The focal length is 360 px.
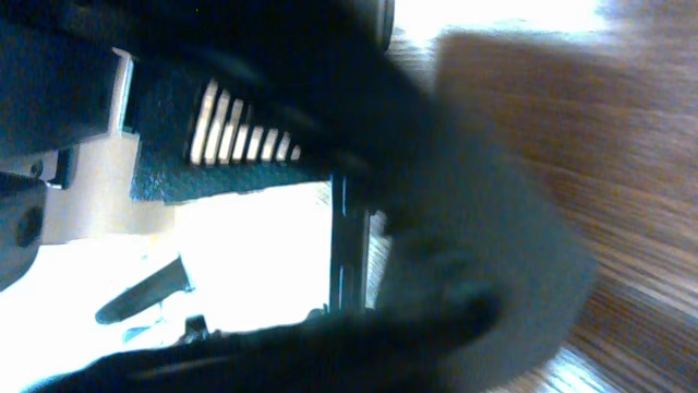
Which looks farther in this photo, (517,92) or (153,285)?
(153,285)

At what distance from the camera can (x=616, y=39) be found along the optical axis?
0.239 ft

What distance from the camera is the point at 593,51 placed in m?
0.077

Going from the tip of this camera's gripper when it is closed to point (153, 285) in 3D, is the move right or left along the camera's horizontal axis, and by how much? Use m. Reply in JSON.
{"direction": "left", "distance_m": 0.699}

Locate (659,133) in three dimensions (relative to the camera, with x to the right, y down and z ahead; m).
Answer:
(0.061, -0.012, 0.068)

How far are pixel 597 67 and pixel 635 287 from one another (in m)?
0.048

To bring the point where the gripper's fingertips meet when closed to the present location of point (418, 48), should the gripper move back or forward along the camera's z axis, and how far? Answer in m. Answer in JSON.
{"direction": "forward", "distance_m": 0.029}

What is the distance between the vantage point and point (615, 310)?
0.076 meters

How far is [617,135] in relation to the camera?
74mm

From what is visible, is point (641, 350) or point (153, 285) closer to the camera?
point (641, 350)

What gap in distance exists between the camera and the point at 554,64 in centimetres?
8.4

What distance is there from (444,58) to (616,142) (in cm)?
5.7

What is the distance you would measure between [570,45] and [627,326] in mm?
63

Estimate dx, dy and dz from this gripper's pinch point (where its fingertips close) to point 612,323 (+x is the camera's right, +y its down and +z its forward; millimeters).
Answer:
(59, -7, -18)

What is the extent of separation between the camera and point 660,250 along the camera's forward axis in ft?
0.226

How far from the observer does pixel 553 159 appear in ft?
0.281

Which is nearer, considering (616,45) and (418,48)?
(616,45)

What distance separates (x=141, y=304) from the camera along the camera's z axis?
125.9 cm

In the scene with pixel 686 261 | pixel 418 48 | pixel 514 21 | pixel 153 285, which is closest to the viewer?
pixel 686 261

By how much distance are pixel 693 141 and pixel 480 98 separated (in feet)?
0.162

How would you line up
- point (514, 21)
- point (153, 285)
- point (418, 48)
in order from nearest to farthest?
point (514, 21) → point (418, 48) → point (153, 285)

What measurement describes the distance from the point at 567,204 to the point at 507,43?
0.045 m

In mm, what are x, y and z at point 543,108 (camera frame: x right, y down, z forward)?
(49, -21, 87)

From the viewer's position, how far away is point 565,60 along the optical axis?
82 mm

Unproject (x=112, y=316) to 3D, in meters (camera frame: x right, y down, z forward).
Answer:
(-0.806, 0.417, 1.214)

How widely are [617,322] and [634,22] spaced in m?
0.063

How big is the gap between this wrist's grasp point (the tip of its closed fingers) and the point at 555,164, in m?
0.067
